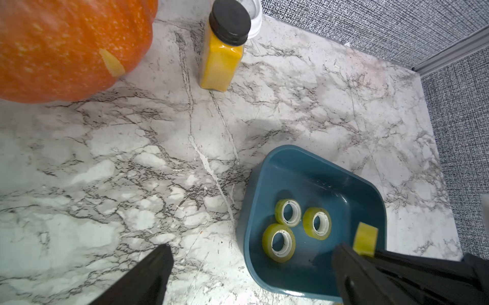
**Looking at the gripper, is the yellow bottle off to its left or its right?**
left

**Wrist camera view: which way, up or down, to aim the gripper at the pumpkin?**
up

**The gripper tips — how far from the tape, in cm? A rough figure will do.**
15cm

